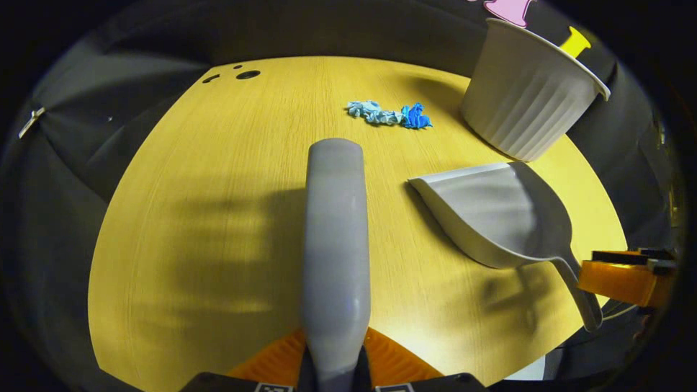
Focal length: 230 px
Question: Pixel 263,203 — depth? I need it in mm.
Answer: 215

Question: What is the depth value of pixel 467,116? I need it in mm.
Answer: 354

Question: Given pixel 421,334 and pixel 337,78, return the one farther from the camera.
Answer: pixel 337,78

Question: Which would the camera see as farther away: pixel 285,195 or pixel 297,241?
Answer: pixel 285,195

Question: distance camera pixel 441,326
I need it in mm.
Answer: 156

Question: How far is it from pixel 441,326 over to pixel 263,203? I need it in mm.
Answer: 210

Question: Estimate how far pixel 337,78 lies from pixel 421,334 in the physical scene. I need it in mm.
Answer: 482

